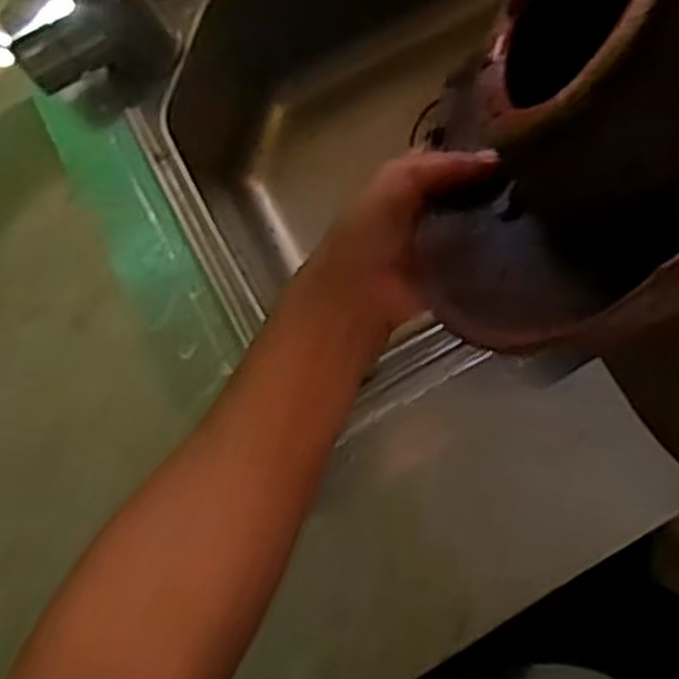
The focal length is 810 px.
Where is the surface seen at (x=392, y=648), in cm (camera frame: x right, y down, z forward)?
(3.5, 17.4, 50.8)

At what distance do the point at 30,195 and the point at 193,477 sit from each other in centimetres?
29.0

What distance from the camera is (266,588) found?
0.370m

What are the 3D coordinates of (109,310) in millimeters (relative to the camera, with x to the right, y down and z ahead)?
(-141, -22, 546)

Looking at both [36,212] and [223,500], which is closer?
[223,500]

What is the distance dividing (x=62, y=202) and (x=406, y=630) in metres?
0.344

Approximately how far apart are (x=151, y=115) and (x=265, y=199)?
0.160 metres

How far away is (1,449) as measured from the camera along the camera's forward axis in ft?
1.772

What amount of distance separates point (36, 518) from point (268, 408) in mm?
227

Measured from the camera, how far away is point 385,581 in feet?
1.680

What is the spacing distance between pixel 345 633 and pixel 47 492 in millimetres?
194

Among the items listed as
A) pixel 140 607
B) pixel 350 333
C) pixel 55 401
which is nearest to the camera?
pixel 140 607

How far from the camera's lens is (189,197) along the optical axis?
560mm

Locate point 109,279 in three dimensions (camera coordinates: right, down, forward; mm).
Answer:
(-143, -42, 548)

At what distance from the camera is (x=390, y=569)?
1.682 ft

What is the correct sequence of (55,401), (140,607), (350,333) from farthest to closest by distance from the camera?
(55,401), (350,333), (140,607)

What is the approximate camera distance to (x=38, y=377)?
0.543m

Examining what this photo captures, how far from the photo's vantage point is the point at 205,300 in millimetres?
540

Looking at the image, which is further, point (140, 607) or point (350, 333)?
point (350, 333)

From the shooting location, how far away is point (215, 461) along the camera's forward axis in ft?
1.193

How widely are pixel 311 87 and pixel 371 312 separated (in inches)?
15.96

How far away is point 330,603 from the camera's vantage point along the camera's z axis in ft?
1.689
